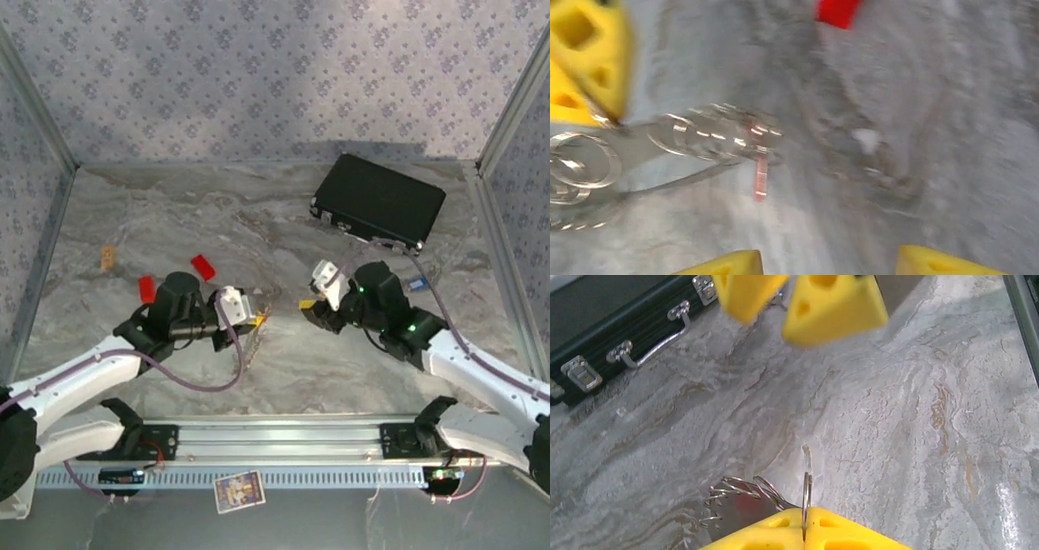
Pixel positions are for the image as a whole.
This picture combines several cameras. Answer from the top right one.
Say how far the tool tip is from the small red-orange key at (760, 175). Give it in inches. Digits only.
7.7

